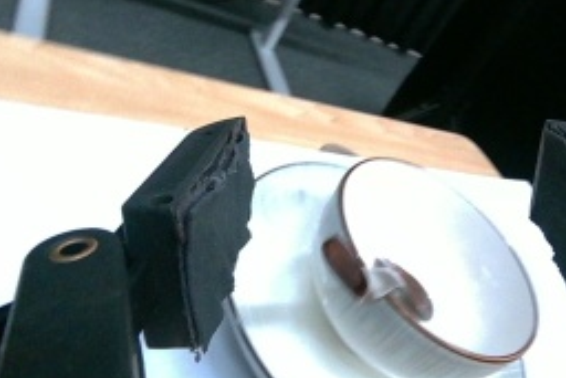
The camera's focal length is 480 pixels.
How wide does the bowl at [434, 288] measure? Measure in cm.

9.3 centimeters

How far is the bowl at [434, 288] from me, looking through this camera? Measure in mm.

256 millimeters

